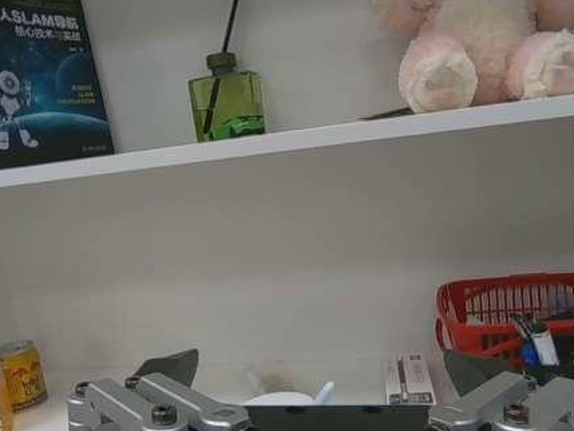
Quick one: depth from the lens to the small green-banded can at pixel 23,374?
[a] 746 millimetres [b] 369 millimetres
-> a
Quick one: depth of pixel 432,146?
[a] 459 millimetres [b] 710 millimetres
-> b
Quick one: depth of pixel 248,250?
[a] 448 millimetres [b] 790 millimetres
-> b
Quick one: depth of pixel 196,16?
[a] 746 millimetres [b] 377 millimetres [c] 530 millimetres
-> a
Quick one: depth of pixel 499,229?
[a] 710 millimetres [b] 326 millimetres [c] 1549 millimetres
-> a
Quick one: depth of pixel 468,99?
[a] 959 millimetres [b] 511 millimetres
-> b
